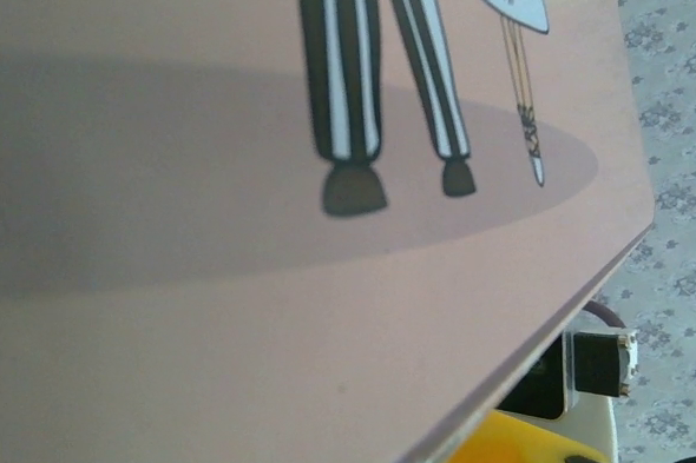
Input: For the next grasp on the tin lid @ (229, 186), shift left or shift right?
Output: Going by the photo, left.
